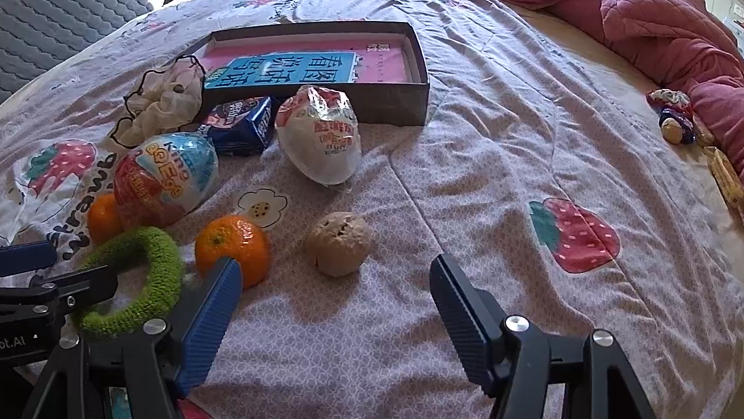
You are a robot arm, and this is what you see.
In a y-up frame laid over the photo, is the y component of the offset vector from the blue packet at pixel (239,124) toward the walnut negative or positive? negative
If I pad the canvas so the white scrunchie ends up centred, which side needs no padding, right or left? right
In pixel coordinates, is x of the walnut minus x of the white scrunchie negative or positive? positive
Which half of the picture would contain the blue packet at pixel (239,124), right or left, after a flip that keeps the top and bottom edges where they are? right
